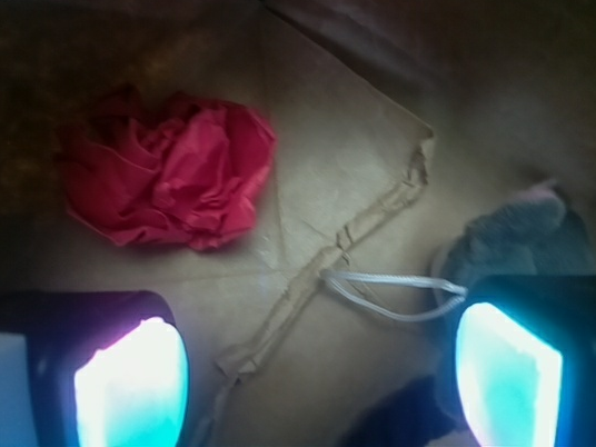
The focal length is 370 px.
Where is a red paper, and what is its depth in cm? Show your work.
Pixel: (178, 175)
Opposite edges: (59, 155), (262, 186)
Size in the image = √((262 - 59)² + (186 - 155)²) = 205 px
Physical size ≈ 5.6 cm
Depth = focal length × physical size / size in the image = 370 × 5.6 / 205 = 10.1 cm
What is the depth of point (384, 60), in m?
0.138
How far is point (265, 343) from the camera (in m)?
0.123
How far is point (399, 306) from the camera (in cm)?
13.0
